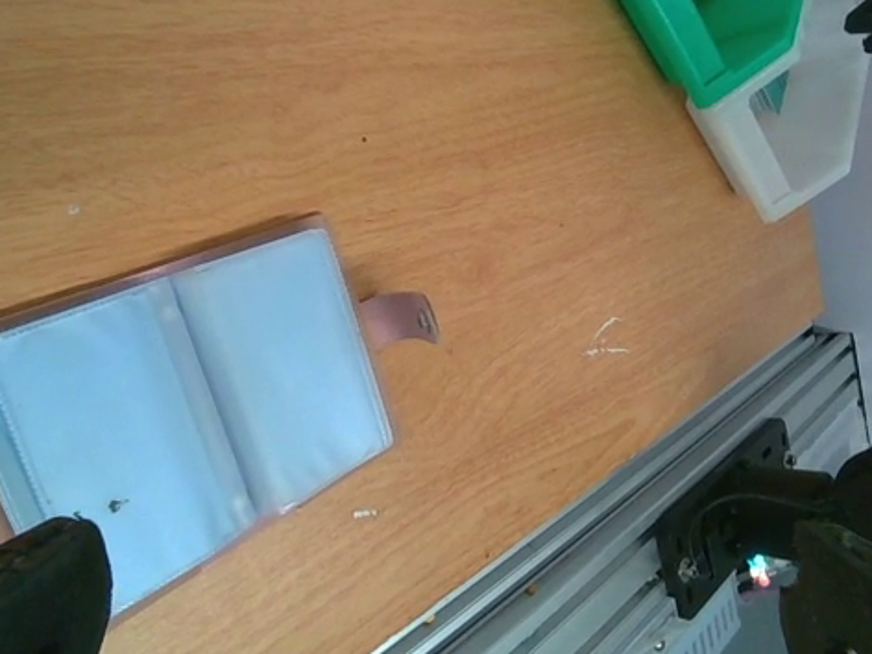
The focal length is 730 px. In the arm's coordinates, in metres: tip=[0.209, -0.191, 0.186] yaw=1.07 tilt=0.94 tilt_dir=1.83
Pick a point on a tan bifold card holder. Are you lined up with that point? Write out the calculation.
Tan bifold card holder: at (172, 403)
Spot straight below the gripper: (50, 468)
Gap right in the image: about 0.037 m
Gap up in the image: about 0.020 m
Image right, in the arm's axes = (cos(yaw), sin(yaw)) = (cos(1.07), sin(1.07)) = (0.480, 0.877)
Image up, in the arm's axes = (-sin(yaw), cos(yaw)) = (-0.877, 0.480)
Move = gap right * image right + gap up * image up = 0.037 * (0.480, 0.877) + 0.020 * (-0.877, 0.480) = (0.000, 0.042) m
Goal = tip + move = (0.209, -0.191) + (0.000, 0.042) = (0.209, -0.149) m
Length of the move = sqrt(0.000^2 + 0.042^2) = 0.042 m
Lined up (within 0.02 m)? 0.042 >= 0.02, so no
